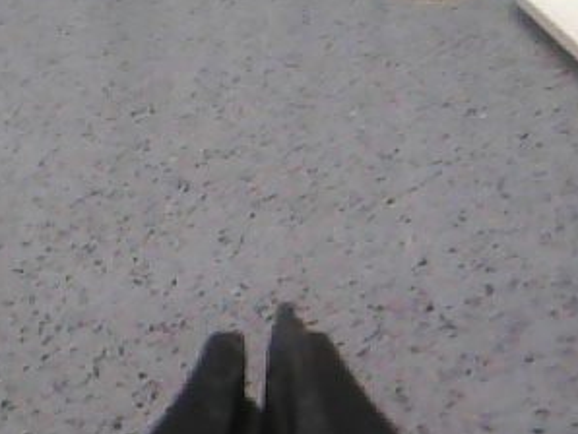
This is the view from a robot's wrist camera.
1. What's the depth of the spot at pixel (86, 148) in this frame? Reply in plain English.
The spot at pixel (86, 148) lies at roughly 32.8 cm from the camera.
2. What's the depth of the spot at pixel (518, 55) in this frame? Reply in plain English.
The spot at pixel (518, 55) lies at roughly 36.6 cm from the camera.
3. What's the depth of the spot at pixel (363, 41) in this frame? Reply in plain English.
The spot at pixel (363, 41) lies at roughly 39.1 cm from the camera.
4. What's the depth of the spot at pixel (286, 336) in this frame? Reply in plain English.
The spot at pixel (286, 336) lies at roughly 11.9 cm from the camera.
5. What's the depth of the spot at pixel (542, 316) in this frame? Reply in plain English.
The spot at pixel (542, 316) lies at roughly 22.7 cm from the camera.
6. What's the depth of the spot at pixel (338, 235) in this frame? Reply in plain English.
The spot at pixel (338, 235) lies at roughly 26.5 cm from the camera.
